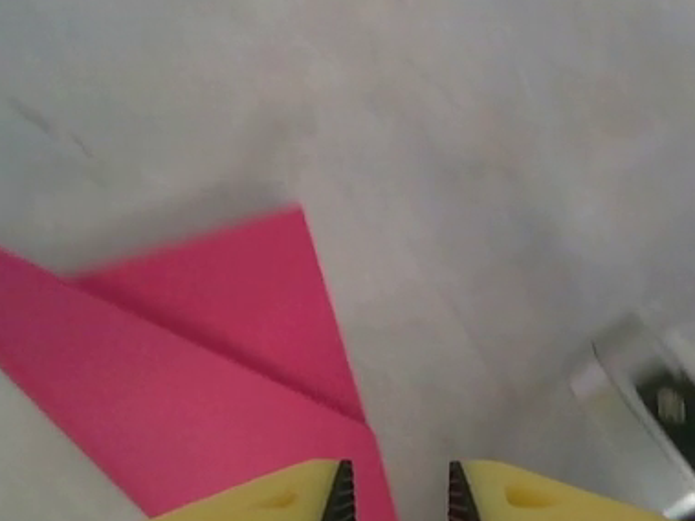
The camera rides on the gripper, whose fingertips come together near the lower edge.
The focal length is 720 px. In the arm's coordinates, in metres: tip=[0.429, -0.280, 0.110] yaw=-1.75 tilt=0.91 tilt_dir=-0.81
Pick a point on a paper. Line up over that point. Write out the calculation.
Paper: at (184, 367)
Spot straight below the gripper: (164, 457)
Gap right in the picture ≈ 0.004 m
Gap up in the picture ≈ 0.020 m
Picture right, in the arm's axes = (cos(yaw), sin(yaw)) = (cos(-1.75), sin(-1.75)) = (-0.178, -0.984)
Picture up, in the arm's axes = (-sin(yaw), cos(yaw)) = (0.984, -0.178)
Move = gap right · picture right + gap up · picture up = 0.004 · (-0.178, -0.984) + 0.020 · (0.984, -0.178) = (0.019, -0.007) m
Goal = tip + move = (0.429, -0.280) + (0.019, -0.007) = (0.448, -0.287) m
Distance to move = √(0.019² + (-0.007)²) = 0.02025 m
Lined up before the move (within 0.02 m)? 0.02025 ≥ 0.02, so no
